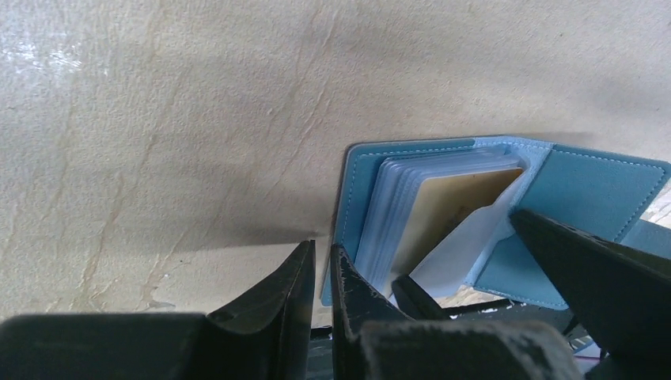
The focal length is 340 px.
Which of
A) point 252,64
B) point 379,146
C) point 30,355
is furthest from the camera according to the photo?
point 379,146

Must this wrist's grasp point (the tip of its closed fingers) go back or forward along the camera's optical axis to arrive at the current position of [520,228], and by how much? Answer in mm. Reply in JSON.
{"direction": "forward", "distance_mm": 29}

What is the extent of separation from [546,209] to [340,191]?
0.109 metres

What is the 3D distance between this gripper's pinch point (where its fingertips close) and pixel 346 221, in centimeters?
1.6

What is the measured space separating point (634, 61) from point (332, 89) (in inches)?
5.76

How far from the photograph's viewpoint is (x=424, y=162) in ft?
0.448

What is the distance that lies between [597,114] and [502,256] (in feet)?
0.288

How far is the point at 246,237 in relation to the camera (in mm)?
142

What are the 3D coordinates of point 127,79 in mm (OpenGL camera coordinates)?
(-58, 31, -91)

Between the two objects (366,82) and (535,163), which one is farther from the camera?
(535,163)

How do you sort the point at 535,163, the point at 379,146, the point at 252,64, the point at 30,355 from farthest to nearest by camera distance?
the point at 535,163, the point at 379,146, the point at 252,64, the point at 30,355

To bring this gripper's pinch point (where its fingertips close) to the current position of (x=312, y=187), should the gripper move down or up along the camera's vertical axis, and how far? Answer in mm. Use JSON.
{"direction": "up", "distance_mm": 27}

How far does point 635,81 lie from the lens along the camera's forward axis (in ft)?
0.539

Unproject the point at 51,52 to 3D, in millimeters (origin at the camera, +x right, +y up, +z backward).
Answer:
(-71, 34, -82)

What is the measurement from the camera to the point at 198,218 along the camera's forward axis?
127 mm

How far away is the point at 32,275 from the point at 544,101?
21.5 cm

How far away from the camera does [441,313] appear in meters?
0.133

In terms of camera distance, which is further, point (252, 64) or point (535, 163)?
point (535, 163)

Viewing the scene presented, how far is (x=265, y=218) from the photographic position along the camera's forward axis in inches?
5.48

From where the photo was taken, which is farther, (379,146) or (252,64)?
(379,146)

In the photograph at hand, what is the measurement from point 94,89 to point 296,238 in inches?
3.60

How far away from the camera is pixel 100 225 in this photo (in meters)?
0.115

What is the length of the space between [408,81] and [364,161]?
0.034 meters

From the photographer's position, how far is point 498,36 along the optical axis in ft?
0.402

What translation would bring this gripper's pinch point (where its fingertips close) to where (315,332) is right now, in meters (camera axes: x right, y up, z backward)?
(-0.008, -0.062, -0.060)

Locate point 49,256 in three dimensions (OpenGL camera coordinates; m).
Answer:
(-0.101, -0.022, -0.116)

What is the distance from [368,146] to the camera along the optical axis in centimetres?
13.2
